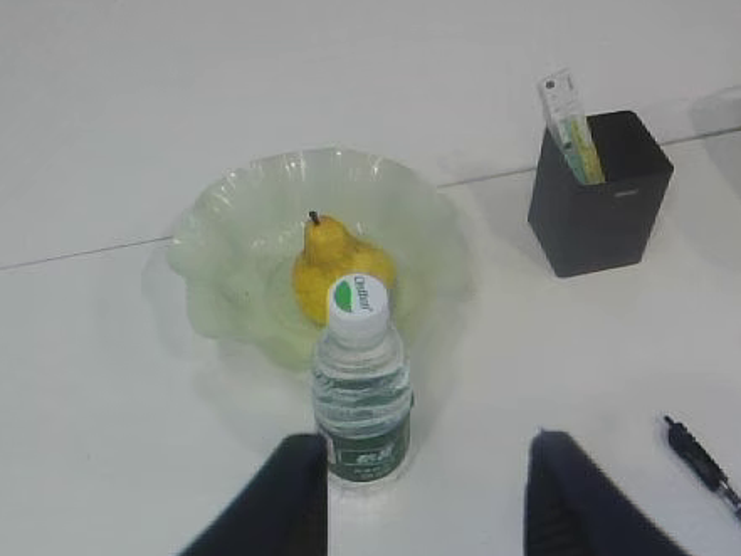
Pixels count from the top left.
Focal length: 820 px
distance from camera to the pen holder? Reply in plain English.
The depth is 0.62 meters.
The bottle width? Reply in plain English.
Maybe 0.05 meters.
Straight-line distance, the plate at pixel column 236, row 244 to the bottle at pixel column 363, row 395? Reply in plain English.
0.25 meters or so.
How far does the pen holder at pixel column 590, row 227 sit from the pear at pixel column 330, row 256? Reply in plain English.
Roughly 0.20 meters in a straight line.
